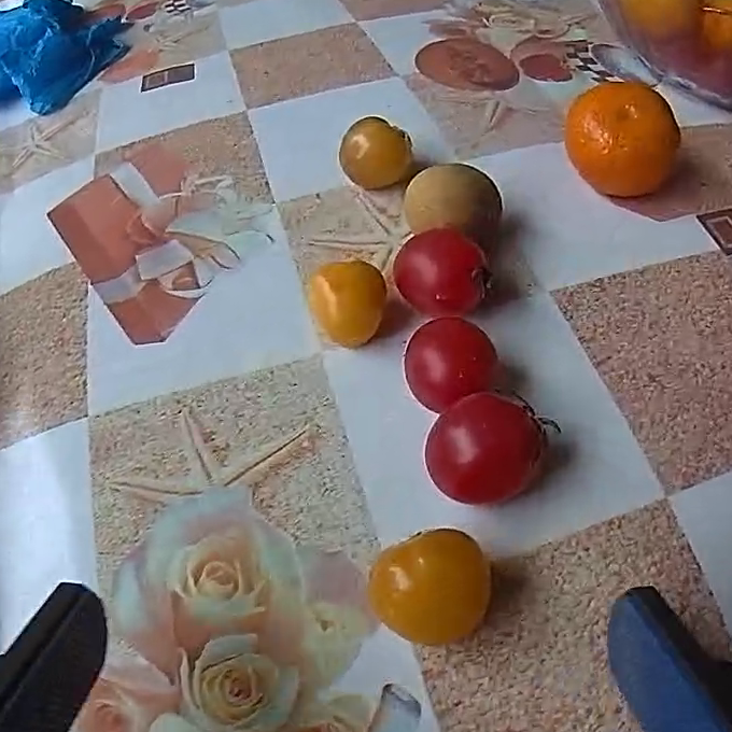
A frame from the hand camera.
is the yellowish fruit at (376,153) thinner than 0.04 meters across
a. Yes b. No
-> a.
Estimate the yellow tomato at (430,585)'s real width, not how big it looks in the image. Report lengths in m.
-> 0.022 meters
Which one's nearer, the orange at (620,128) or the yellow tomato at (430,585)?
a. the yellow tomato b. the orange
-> a.
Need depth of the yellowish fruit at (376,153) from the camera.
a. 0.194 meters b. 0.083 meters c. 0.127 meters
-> a.
